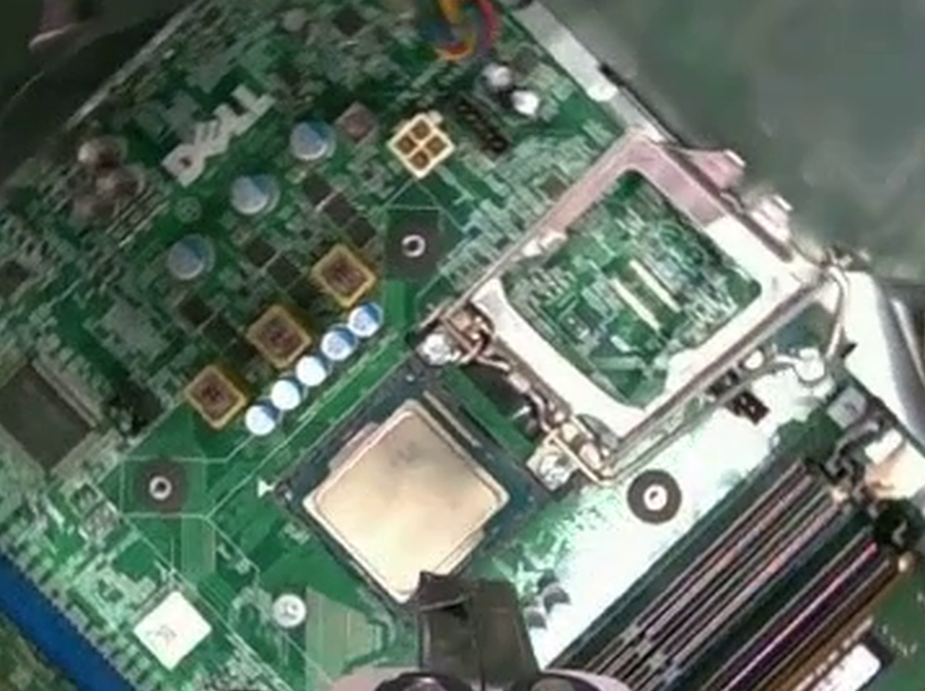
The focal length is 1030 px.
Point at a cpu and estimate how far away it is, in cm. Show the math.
Pixel: (410, 498)
Endpoints: (349, 559), (470, 438)
Span in the image = √((470 − 349)² + (559 − 438)²) = 171 px
Real span ≈ 3.6 cm
Depth = focal length × real span ÷ span in the image = 1030 × 3.6 ÷ 171 = 21.7 cm
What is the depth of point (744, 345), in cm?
20.0
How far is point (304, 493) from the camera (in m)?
0.22
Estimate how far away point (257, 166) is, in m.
0.22
